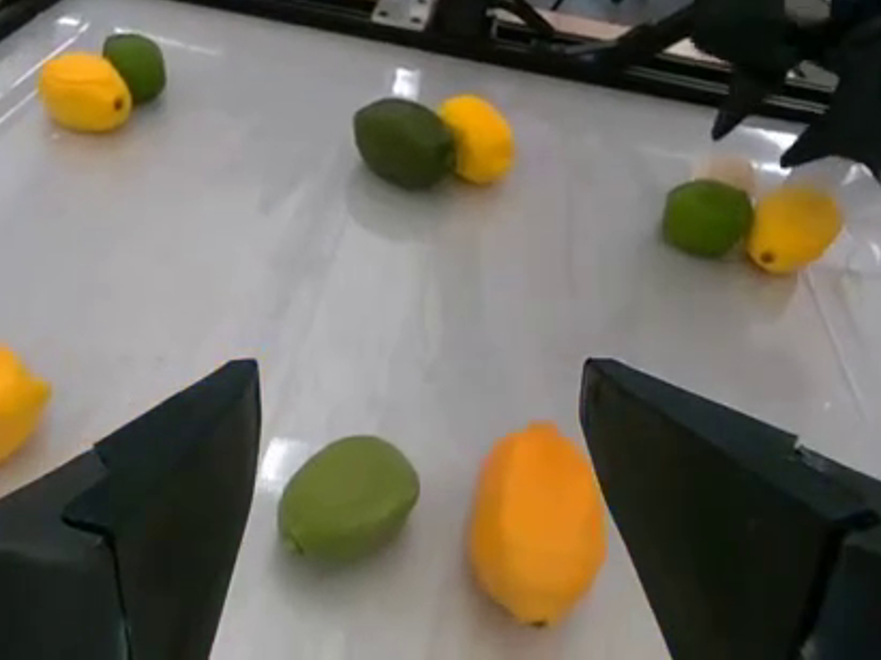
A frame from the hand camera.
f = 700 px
range to the dark green oval toy fruit @ column 406, row 146 from gripper tips (mm): 353
